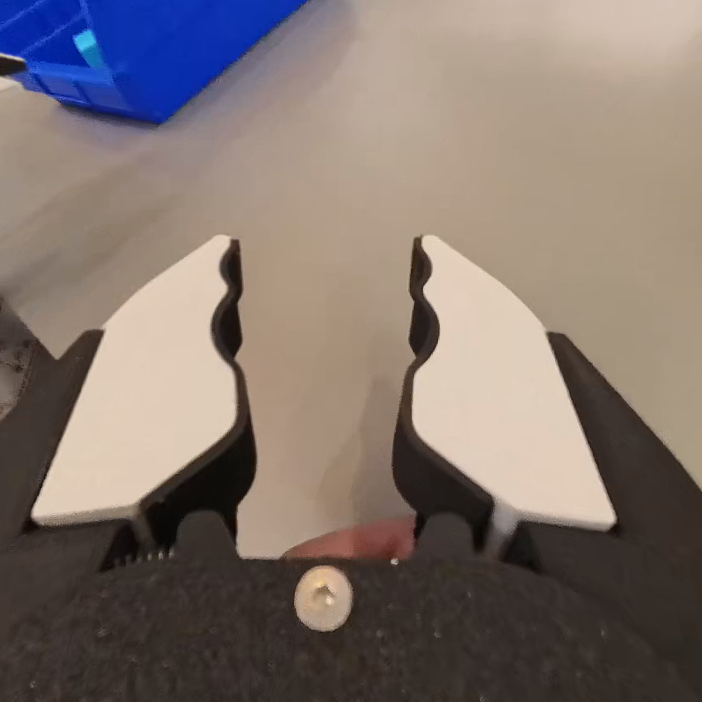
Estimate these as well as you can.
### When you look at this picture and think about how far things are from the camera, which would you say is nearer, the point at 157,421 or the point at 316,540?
The point at 157,421.

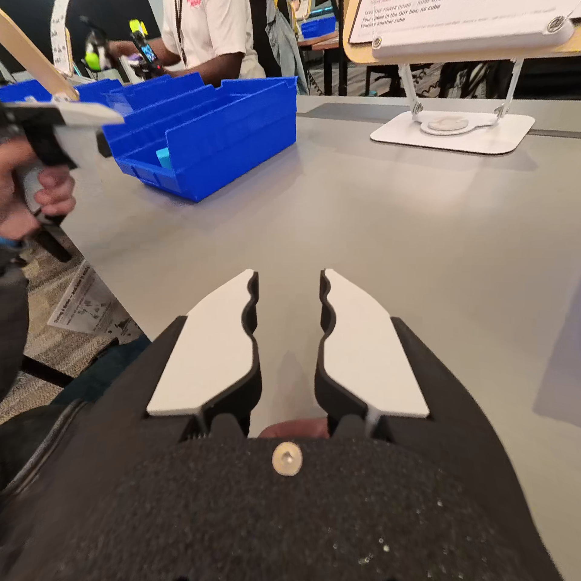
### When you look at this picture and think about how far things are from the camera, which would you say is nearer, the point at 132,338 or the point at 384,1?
The point at 384,1.

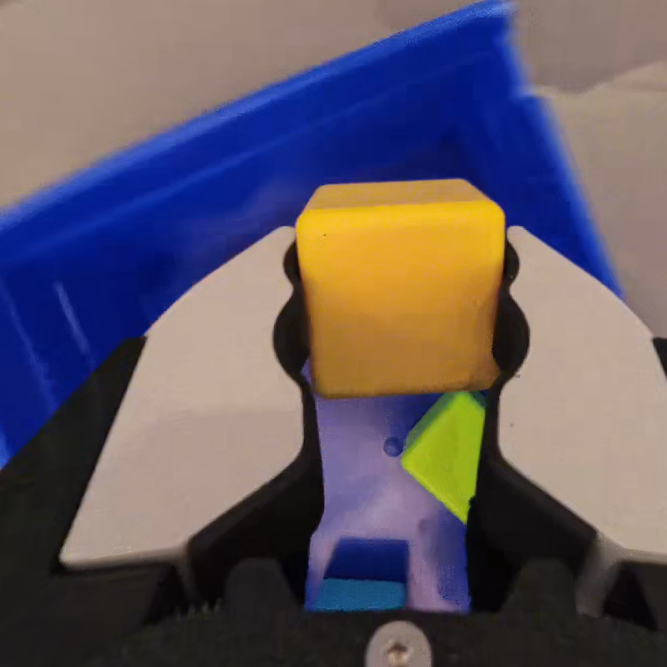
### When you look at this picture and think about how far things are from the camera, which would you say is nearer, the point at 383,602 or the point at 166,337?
The point at 166,337.

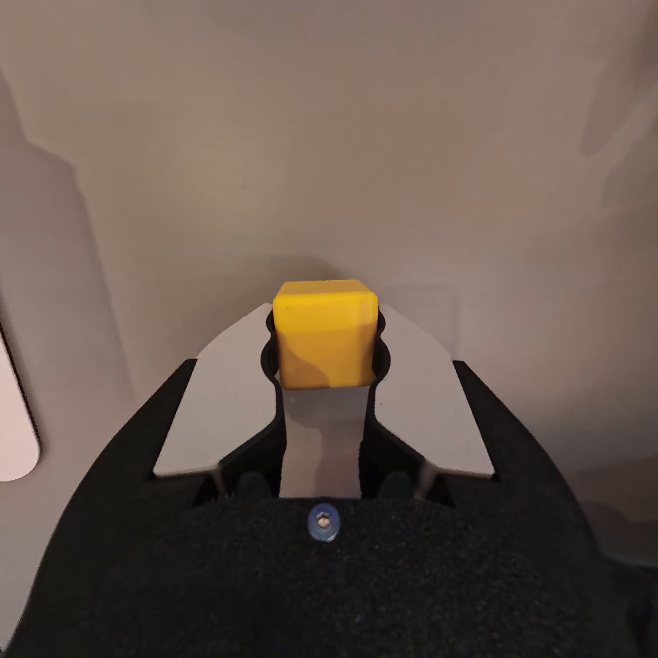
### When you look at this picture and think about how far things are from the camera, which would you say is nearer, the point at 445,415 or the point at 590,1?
The point at 445,415.

